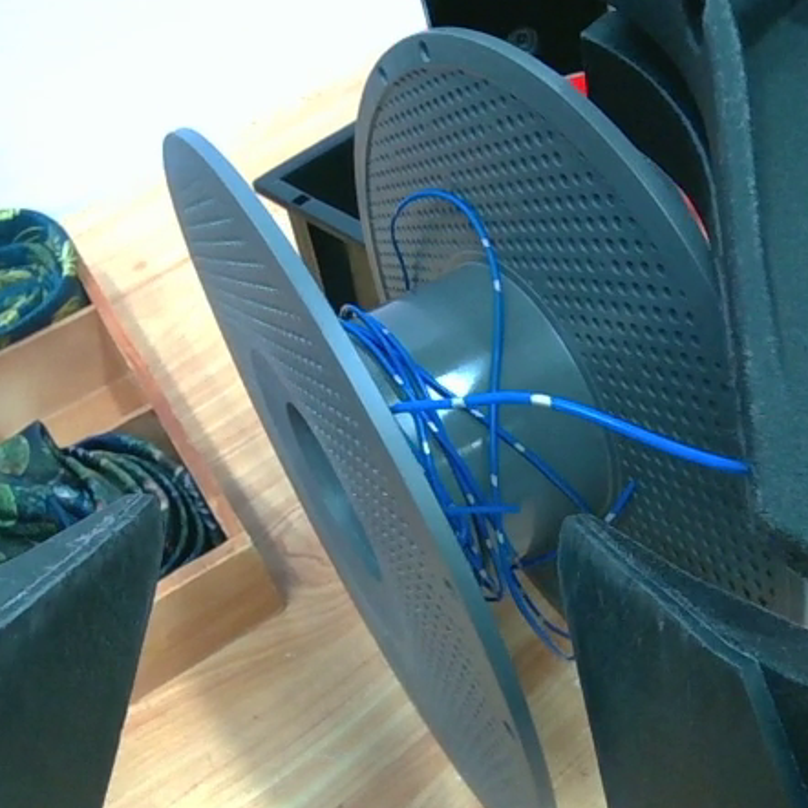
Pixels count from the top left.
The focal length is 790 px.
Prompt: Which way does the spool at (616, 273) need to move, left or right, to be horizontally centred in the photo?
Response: Left.

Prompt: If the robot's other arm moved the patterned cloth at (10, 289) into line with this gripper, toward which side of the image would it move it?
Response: Right.

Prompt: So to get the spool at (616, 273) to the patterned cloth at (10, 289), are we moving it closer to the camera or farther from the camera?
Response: Farther.

